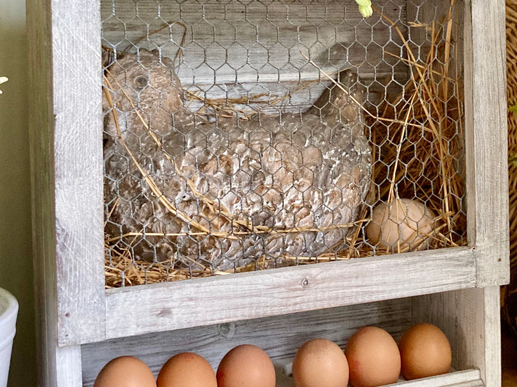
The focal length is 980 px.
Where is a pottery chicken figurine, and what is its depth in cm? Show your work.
Pixel: (229, 173)
Opposite edges: (106, 160), (372, 190)
Apparent size = √((372 − 106)² + (190 − 160)²) = 268 px
Real size ≈ 18.8 cm
Distance from the camera = focal length × real size / apparent size = 980 × 18.8 / 268 = 68.7 cm
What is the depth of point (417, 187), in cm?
75.9
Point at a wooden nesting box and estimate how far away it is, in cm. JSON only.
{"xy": [281, 278], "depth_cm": 67.0}
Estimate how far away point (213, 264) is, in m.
0.68
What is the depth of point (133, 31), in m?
0.75
